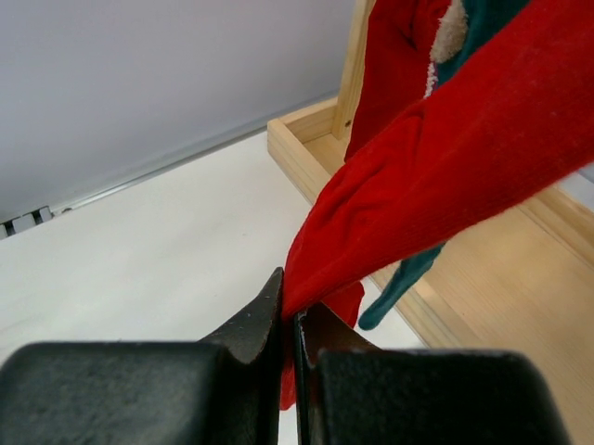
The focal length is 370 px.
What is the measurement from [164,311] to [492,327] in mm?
322

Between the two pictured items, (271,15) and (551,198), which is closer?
(551,198)

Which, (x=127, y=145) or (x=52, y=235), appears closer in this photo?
(x=52, y=235)

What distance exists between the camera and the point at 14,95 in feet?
1.211

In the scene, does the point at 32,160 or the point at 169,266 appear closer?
the point at 169,266

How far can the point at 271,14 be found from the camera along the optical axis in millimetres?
478

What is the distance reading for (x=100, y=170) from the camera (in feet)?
1.583

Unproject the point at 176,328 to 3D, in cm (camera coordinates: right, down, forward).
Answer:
(-11.3, 9.7, 34.1)

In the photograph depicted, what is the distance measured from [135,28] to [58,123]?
140 mm

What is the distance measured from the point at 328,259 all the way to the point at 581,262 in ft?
1.424

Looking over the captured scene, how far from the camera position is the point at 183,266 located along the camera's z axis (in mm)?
380

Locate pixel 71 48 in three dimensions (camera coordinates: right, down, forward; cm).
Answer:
(-23.3, -18.3, 37.0)

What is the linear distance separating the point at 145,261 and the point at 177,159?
6.85 inches

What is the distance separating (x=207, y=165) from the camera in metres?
0.468

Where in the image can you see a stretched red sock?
(446, 167)

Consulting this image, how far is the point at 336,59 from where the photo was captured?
60.3 cm

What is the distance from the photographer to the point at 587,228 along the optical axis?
1.282 feet

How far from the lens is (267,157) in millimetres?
482
